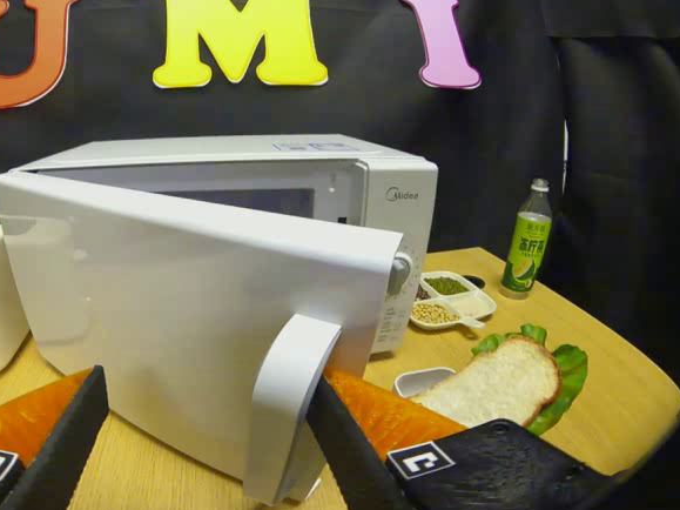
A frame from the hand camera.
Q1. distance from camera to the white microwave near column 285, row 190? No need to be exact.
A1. 13 in.

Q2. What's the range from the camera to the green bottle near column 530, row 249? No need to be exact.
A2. 22 in.

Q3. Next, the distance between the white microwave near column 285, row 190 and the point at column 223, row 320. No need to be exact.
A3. 8 in.

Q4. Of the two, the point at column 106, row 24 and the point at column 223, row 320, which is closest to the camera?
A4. The point at column 223, row 320.

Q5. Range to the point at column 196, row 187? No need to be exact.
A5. 12 in.

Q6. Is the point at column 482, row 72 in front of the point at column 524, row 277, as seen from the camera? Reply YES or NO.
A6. NO.

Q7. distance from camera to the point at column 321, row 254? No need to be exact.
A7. 5 in.

